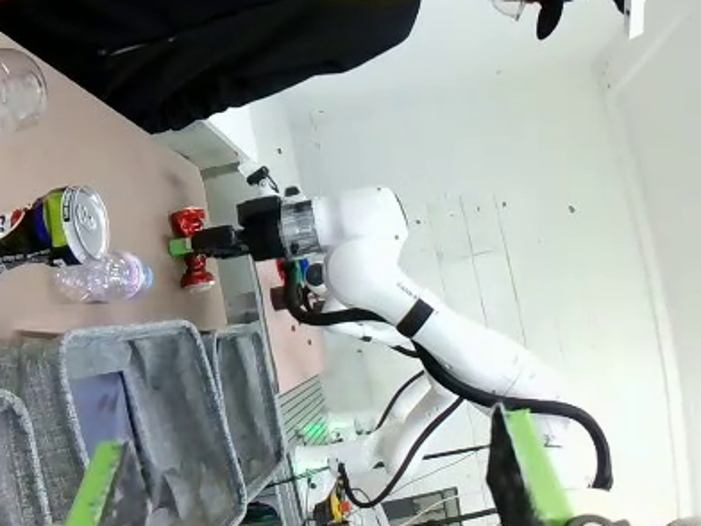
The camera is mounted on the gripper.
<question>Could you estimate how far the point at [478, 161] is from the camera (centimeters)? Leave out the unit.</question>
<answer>354.3</answer>
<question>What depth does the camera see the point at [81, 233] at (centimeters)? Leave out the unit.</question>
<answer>40.9</answer>
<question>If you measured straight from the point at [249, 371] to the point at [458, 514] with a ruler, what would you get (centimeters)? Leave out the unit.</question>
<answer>175.6</answer>
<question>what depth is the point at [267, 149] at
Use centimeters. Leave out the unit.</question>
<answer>235.1</answer>
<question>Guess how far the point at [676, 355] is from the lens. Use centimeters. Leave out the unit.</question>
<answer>338.9</answer>
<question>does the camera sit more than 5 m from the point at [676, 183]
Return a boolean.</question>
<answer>false</answer>
